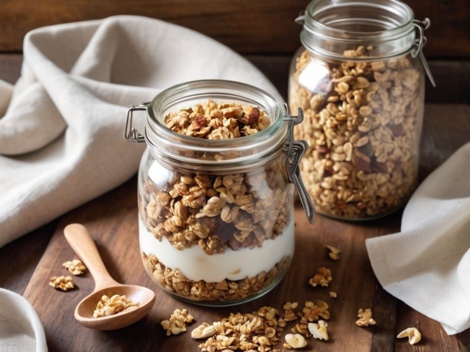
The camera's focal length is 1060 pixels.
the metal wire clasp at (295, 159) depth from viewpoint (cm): 64.7
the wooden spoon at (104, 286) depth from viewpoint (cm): 65.7
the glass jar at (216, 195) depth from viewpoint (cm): 61.2
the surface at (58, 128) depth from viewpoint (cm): 79.5
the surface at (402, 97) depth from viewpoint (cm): 69.3
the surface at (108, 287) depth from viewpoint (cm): 65.4
